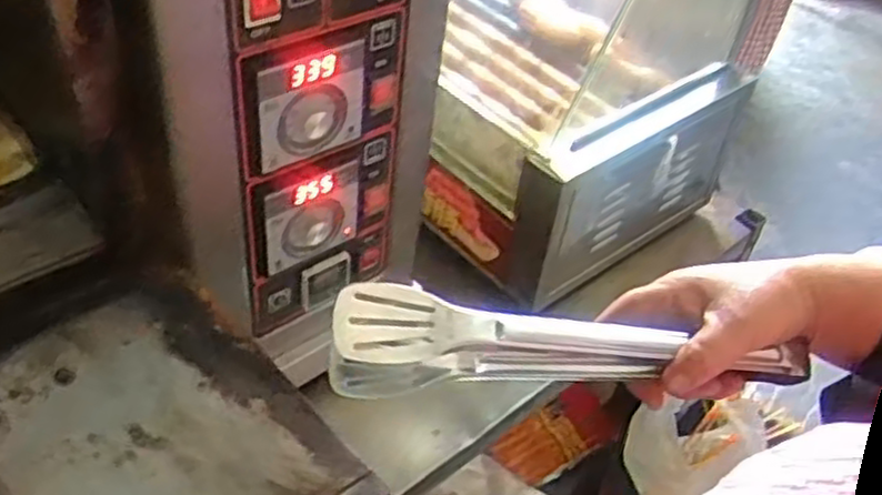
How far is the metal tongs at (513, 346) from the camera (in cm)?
48.3
